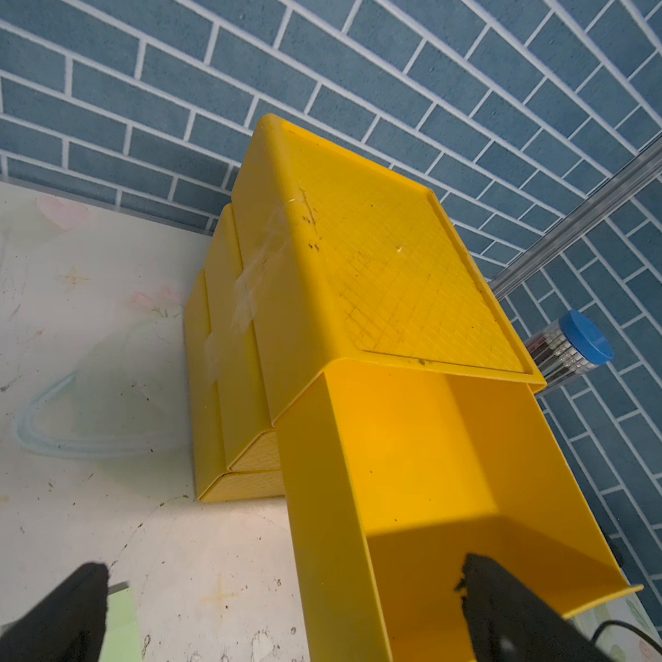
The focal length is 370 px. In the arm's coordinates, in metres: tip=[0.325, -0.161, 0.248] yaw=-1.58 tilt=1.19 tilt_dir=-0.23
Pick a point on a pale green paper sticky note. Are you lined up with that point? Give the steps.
Pale green paper sticky note: pixel (122, 630)
Where the gripper would land if it went straight down: (122, 632)
Offset right in the picture ≈ -0.001 m
Offset up in the picture ≈ 0.001 m
Picture right, in the arm's axes = (cos(yaw), sin(yaw)) = (cos(-1.58), sin(-1.58)) = (-0.009, -1.000)
Picture up, in the arm's axes = (-sin(yaw), cos(yaw)) = (1.000, -0.009)
Move = offset right × picture right + offset up × picture up = -0.001 × (-0.009, -1.000) + 0.001 × (1.000, -0.009) = (0.001, 0.001) m
New position = tip + move = (0.325, -0.161) + (0.001, 0.001) = (0.326, -0.160) m
Distance to move = √(0.001² + 0.001²) = 0.001 m
Lined up (within 0.02 m)? 0.001 < 0.02, so yes
